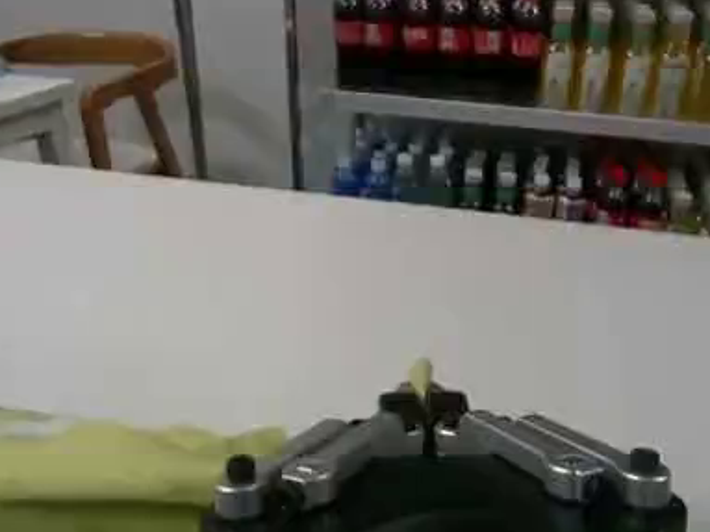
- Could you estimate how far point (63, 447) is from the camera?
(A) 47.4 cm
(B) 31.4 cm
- B
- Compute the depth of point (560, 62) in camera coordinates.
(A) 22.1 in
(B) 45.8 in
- B
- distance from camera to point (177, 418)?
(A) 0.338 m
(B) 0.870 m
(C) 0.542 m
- A
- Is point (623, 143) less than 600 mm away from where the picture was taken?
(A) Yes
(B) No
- B
